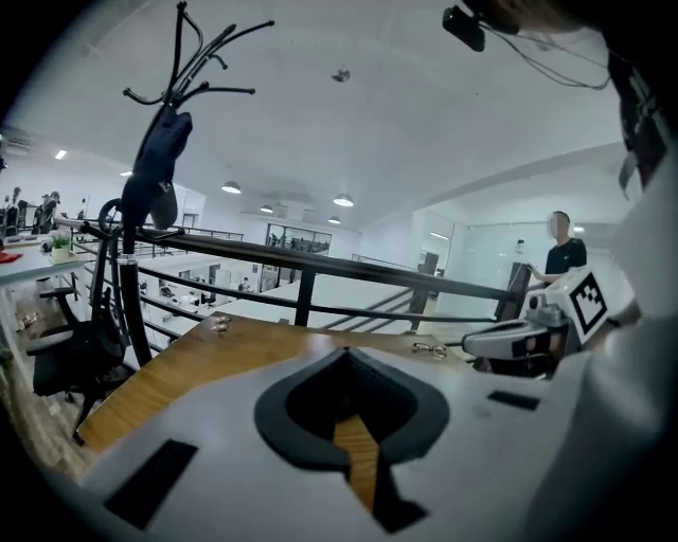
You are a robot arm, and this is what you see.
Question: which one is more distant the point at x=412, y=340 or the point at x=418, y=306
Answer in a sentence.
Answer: The farther one is the point at x=418, y=306.

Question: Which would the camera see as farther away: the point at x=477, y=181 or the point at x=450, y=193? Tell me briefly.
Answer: The point at x=450, y=193, I'd say.

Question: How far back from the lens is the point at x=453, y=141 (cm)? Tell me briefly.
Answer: 169 cm.

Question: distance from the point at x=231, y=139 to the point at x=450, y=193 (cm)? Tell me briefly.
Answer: ~466 cm

